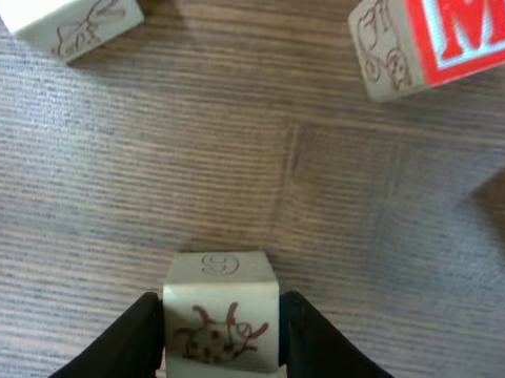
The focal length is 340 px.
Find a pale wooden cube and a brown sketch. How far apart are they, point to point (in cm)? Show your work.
Pale wooden cube: pixel (220, 288), depth ≈ 8.6 cm
Brown sketch: pixel (377, 30), depth ≈ 9.6 cm
Gap in the image plane ≈ 8.3 cm
Depth gap = 9.6 - 8.6 = 1.0 cm
Total distance = √(gap in the image plane² + depth gap²) = √(8.3² + 1.0²) = 8.4 cm
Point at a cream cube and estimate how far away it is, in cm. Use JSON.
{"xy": [66, 26], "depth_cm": 9.0}
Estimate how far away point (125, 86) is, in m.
0.11
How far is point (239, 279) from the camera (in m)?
0.09
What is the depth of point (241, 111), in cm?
11.5
